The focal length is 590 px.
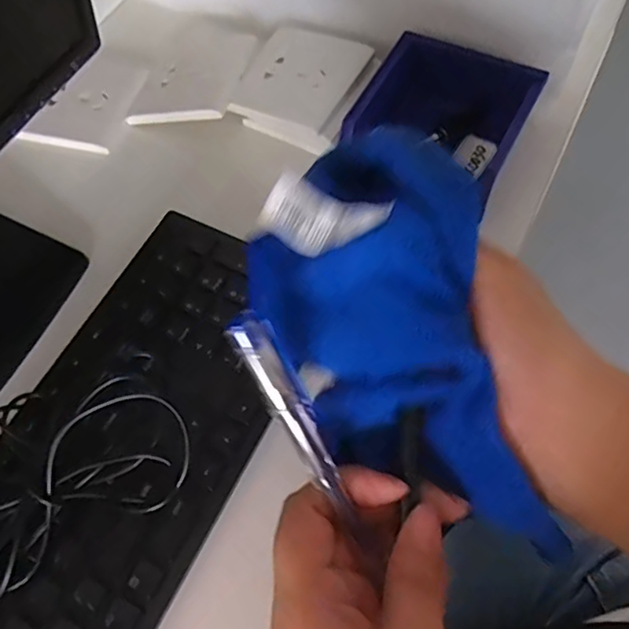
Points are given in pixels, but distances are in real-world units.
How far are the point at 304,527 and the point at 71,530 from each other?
0.465ft

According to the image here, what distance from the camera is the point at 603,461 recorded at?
0.228 m

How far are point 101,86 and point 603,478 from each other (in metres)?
0.436

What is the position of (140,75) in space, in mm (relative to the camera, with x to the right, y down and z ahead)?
(-136, -187, 463)

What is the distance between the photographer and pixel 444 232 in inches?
8.55

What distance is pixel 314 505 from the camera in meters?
0.219

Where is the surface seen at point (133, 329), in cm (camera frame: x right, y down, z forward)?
(-10.5, 0.9, 34.4)

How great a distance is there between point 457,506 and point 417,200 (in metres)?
0.121

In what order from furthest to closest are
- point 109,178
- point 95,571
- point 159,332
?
point 109,178 > point 159,332 > point 95,571

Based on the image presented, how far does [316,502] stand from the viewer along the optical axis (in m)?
0.220

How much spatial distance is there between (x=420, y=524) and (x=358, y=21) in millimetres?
363

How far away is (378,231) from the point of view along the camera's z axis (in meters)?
0.212

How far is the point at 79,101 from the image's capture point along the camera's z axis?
0.458 m

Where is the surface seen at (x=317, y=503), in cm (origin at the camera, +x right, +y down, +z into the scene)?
(0.1, 7.0, 22.0)

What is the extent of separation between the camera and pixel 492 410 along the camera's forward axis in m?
0.219

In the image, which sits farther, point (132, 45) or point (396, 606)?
point (132, 45)

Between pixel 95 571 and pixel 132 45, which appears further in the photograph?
pixel 132 45

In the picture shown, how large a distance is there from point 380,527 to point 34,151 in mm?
365

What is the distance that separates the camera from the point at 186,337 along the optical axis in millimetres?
344

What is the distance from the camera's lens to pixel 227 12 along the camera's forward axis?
1.558ft

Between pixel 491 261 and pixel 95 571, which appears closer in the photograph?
pixel 491 261

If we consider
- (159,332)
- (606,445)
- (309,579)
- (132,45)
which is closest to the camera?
(309,579)

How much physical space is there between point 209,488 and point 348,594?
0.404 ft
